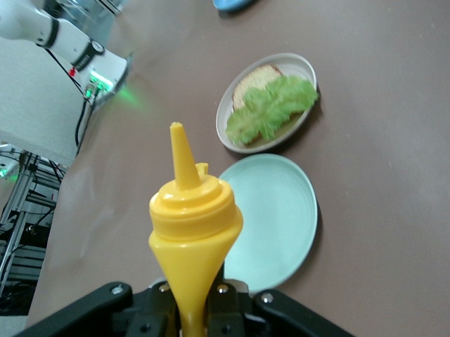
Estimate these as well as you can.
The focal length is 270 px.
Horizontal move in the image needed to bring the bread slice to the yellow mustard bottle: left.
direction to move the pointed nozzle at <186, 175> to reach the lettuce leaf, left or right: right
To reach the pointed nozzle, the mint-green plate at <274, 192> would have to move horizontally in the image, toward the left.
